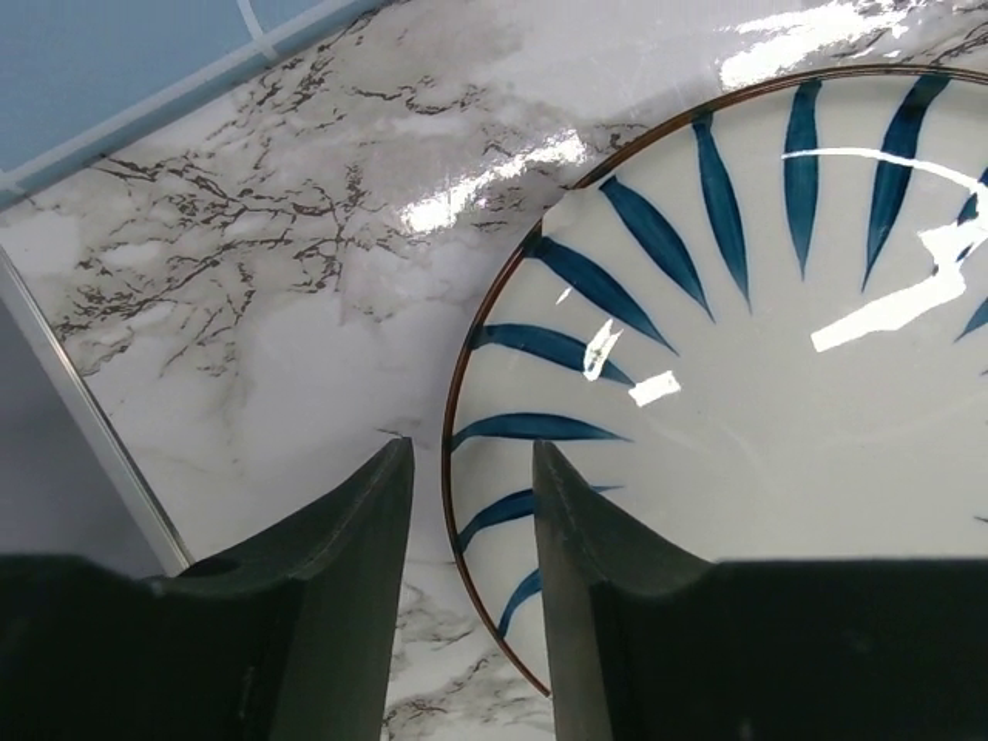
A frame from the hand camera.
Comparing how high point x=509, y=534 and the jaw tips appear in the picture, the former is lower.
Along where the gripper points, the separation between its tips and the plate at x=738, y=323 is 34mm.
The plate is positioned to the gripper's right.
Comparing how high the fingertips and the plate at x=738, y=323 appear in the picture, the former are lower.
